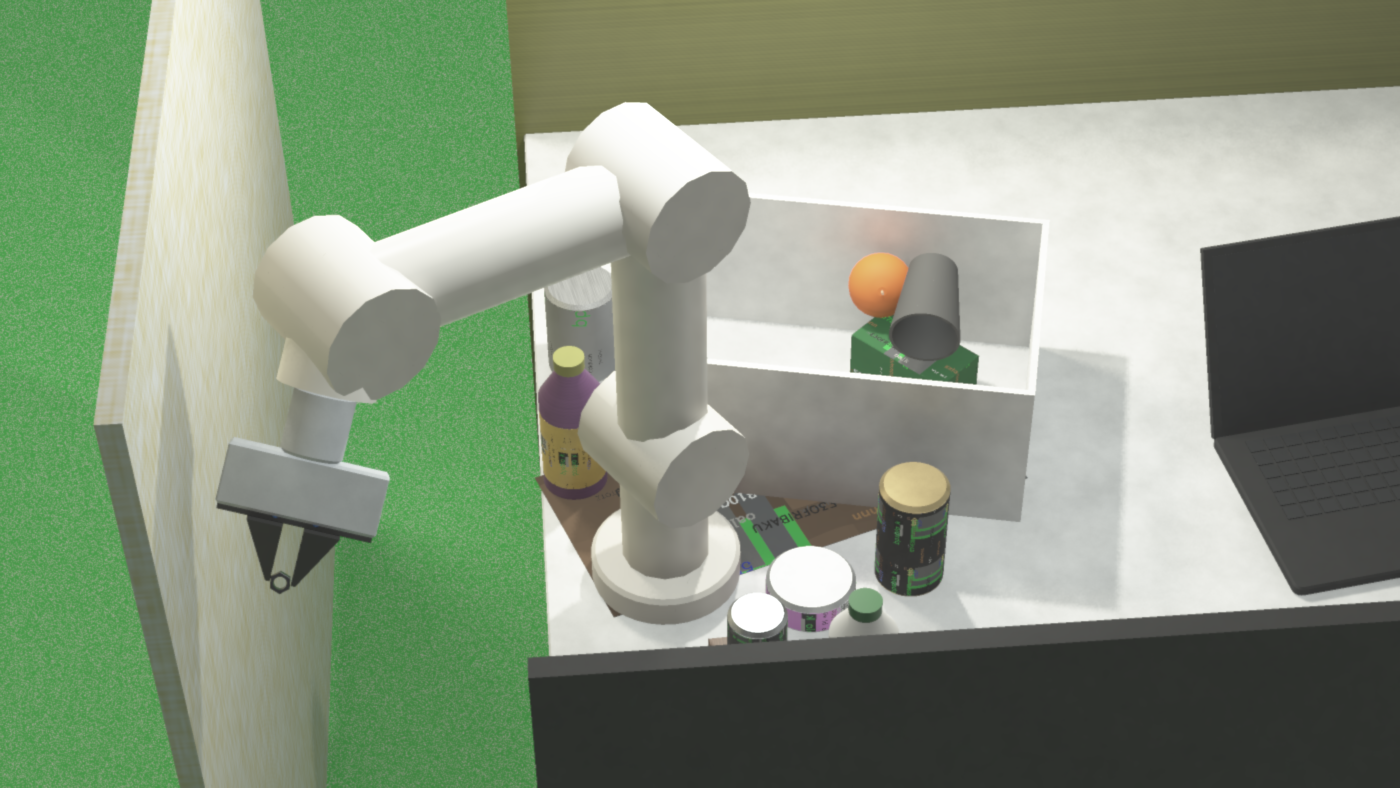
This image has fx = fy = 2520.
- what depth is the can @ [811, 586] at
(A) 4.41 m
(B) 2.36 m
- B
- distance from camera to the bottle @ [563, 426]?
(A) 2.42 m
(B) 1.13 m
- A
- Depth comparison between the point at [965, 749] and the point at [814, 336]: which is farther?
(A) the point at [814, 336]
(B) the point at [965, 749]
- A
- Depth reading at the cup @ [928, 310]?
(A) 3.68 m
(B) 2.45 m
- B
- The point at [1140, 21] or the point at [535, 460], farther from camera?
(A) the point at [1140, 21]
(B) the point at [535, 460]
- B
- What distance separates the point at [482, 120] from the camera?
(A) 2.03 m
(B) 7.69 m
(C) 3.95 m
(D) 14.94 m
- C
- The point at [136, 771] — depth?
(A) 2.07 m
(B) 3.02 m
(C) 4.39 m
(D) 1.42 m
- B
